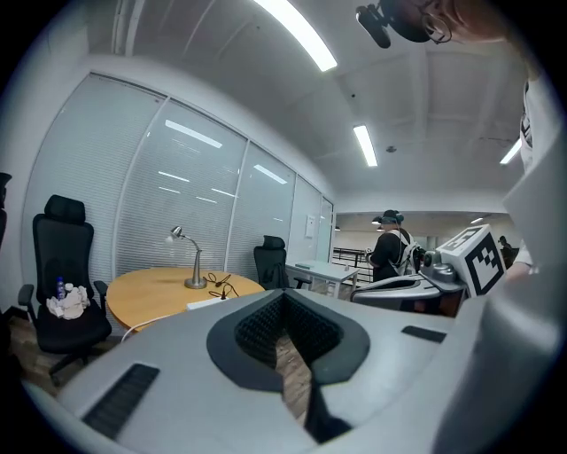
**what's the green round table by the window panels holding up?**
It's yellow-orange, not green; it holds a desk lamp and some cables.

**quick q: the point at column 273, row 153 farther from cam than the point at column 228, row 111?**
Yes

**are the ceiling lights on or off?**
The ceiling lights are on.

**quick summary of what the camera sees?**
A fisheye view of an office or lab with a grey gripper in front, office chairs, a table with a desk lamp, and people with equipment on the right.

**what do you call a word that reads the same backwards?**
It's called a palindrome.

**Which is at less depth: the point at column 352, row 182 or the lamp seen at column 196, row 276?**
The lamp seen at column 196, row 276

